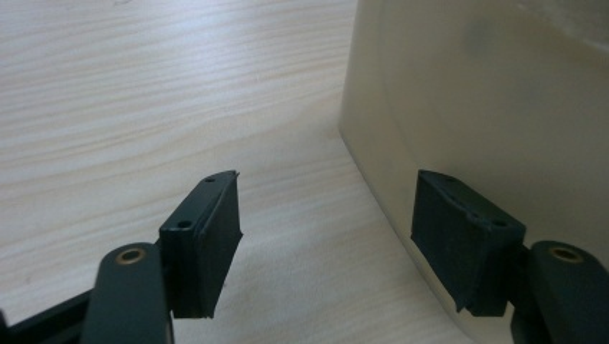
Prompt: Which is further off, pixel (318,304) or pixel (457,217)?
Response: pixel (318,304)

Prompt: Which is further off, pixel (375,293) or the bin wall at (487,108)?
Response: pixel (375,293)

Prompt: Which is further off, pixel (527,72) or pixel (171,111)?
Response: pixel (171,111)

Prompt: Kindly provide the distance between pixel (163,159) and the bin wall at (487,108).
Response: 14 centimeters

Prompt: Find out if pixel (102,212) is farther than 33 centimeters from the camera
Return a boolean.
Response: false

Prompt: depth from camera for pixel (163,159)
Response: 15 centimeters

